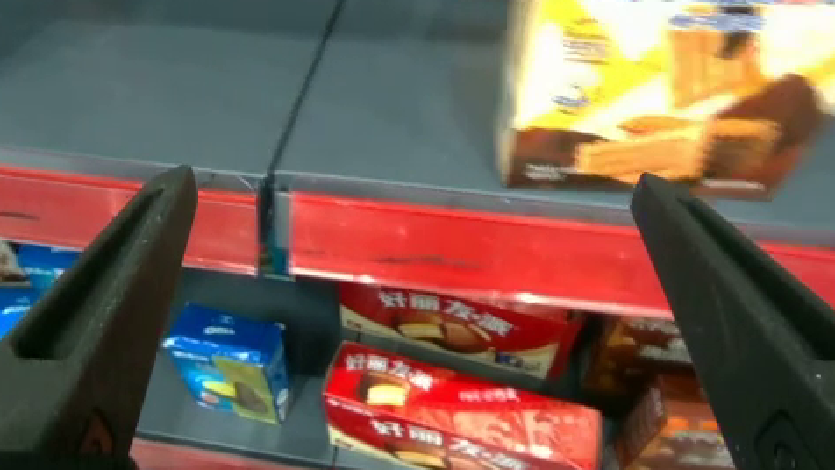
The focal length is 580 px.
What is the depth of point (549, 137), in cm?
23.9
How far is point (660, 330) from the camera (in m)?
0.529
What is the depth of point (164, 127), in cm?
29.6
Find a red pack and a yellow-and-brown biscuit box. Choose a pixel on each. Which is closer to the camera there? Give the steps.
Red pack: pixel (499, 439), depth ≈ 49.5 cm
Yellow-and-brown biscuit box: pixel (718, 2), depth ≈ 19.0 cm
Compare the depths: 19.0 < 49.5
Closer: yellow-and-brown biscuit box
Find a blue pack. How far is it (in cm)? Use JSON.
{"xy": [0, 309], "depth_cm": 54.4}
